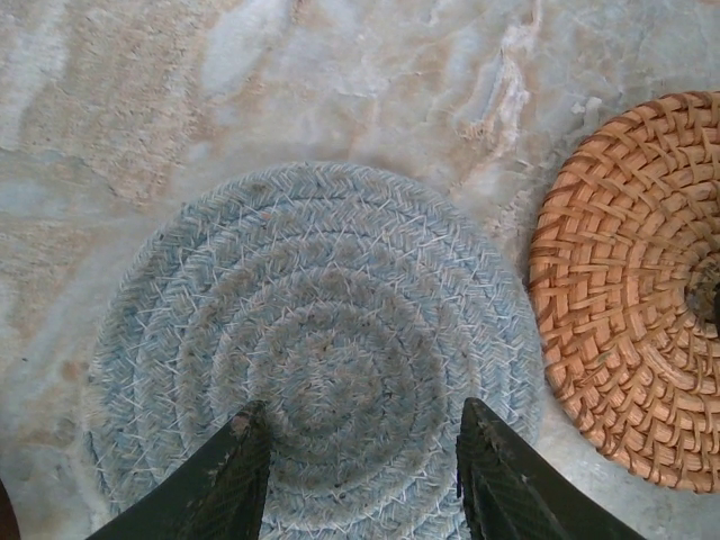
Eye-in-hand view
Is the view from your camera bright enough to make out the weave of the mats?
Yes, the light is soft and even enough to see the weave clearly.
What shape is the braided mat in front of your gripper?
Round, like a disc
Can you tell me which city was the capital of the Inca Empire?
Cusco
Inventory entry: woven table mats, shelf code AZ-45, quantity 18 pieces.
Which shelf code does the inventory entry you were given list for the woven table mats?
AZ-45
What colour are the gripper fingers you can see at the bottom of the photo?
The gripper fingers are black.
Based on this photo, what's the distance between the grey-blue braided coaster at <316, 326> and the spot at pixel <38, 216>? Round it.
7 cm.
